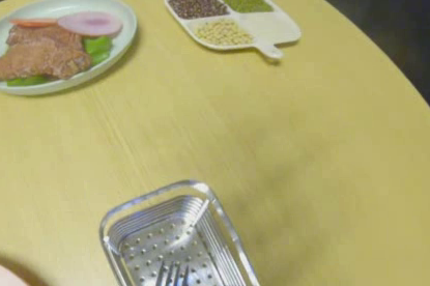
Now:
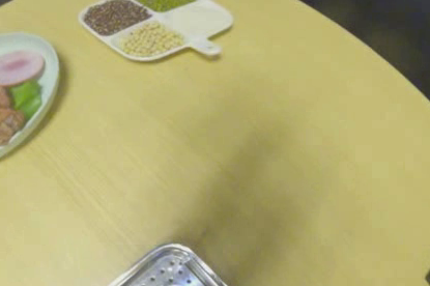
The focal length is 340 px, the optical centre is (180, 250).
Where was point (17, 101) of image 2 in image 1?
[88, 49]
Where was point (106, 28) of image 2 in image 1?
[186, 13]
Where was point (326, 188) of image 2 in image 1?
[343, 197]
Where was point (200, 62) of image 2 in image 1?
[260, 63]
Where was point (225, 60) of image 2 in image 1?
[283, 67]
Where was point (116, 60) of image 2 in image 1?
[186, 41]
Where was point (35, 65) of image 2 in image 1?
[114, 27]
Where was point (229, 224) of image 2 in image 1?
[246, 206]
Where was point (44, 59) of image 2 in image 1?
[122, 24]
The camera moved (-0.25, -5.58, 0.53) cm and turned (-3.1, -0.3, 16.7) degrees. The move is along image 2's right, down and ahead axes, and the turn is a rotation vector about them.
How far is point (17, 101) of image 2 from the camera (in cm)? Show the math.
Match in image 1: (88, 49)
Lens distortion: too large to triangulate
Estimated depth ≈ 27.7 cm
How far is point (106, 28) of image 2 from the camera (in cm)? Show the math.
Match in image 1: (186, 13)
Lens distortion: too large to triangulate
Estimated depth ≈ 31.0 cm
